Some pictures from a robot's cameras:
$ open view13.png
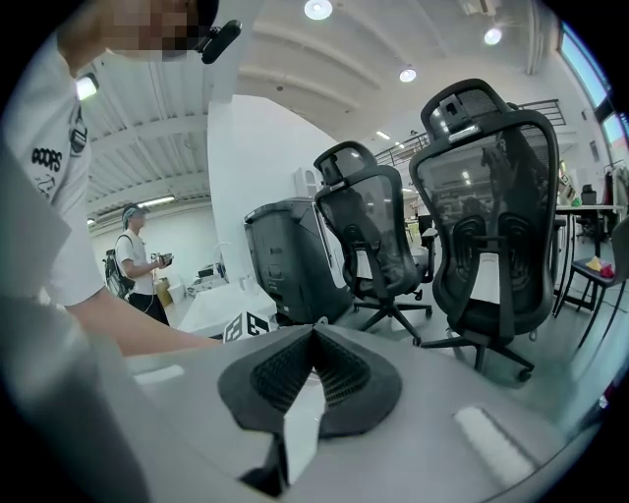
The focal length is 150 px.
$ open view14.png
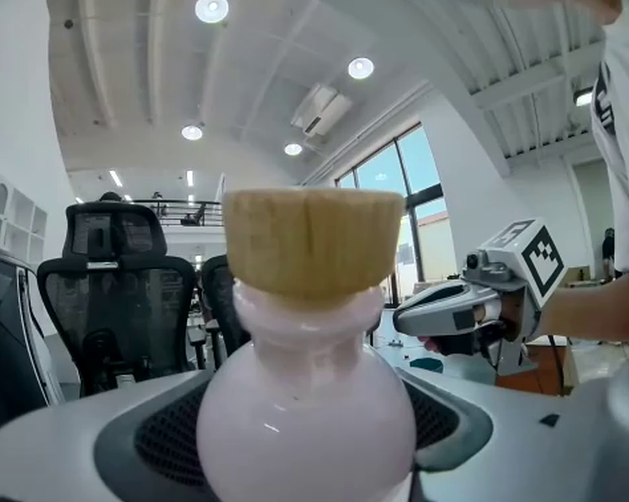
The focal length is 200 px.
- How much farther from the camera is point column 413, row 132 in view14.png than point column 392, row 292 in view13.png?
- 3785 mm
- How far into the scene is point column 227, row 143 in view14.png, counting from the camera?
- 5445 mm
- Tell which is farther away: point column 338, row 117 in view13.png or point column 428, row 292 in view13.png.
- point column 338, row 117 in view13.png
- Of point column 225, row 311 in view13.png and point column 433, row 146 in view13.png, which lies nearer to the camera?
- point column 433, row 146 in view13.png
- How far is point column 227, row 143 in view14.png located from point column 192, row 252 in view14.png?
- 3393 mm
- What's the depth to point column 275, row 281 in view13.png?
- 1069 mm
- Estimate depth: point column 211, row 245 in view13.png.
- 3385 mm
